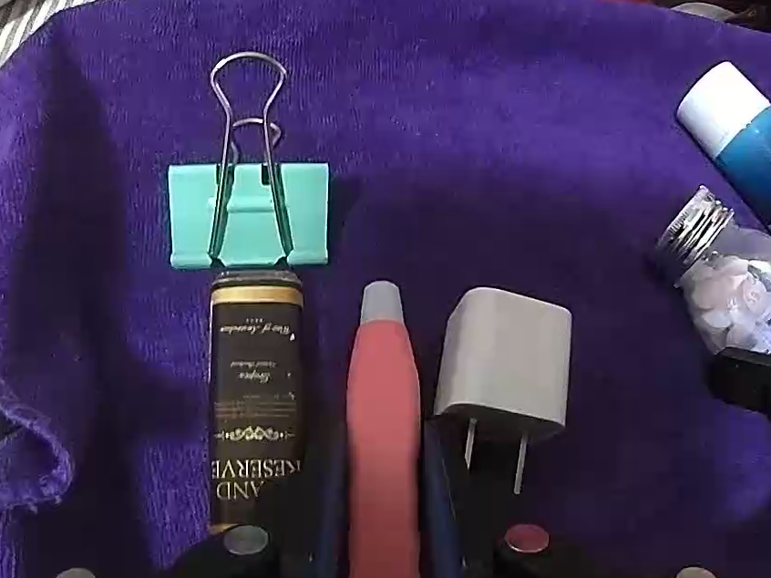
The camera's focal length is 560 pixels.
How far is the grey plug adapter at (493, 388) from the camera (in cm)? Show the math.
True size ≈ 2.9 cm
Edges: (438, 380), (566, 400)
Size in pixels = √((566 - 438)² + (400 - 380)²) = 130 px
Distance from the camera = focal length × true size / size in pixels = 560 × 2.9 / 130 = 12.5 cm
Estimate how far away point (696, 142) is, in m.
0.20
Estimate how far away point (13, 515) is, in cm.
7.7
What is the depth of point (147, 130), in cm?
15.2
